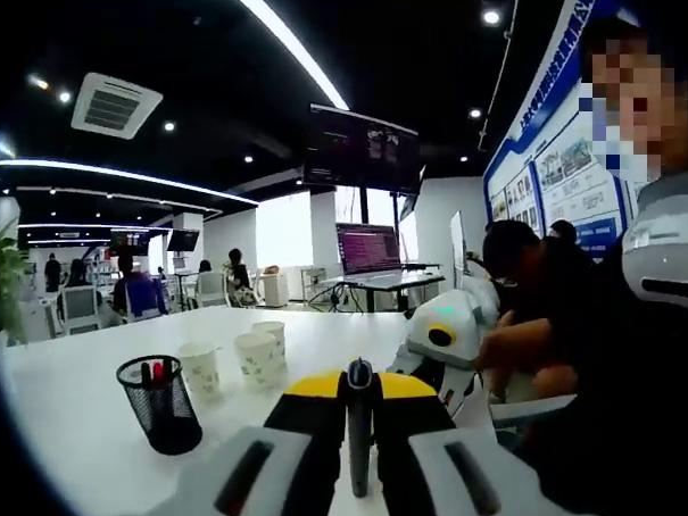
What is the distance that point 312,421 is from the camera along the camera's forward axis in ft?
0.23

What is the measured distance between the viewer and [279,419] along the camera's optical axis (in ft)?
0.23

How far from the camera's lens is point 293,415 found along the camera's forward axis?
0.238 ft

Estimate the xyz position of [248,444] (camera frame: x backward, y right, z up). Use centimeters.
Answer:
(-4.9, -2.8, -5.3)

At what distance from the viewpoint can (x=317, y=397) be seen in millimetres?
85

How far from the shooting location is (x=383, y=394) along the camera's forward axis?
0.280 ft

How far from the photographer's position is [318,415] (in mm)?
74

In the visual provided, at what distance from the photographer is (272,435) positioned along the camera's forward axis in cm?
5.6

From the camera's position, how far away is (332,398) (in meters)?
0.09

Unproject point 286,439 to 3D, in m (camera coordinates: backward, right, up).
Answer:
(-0.055, -0.018, -0.053)

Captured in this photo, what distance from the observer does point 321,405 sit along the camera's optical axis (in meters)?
0.08
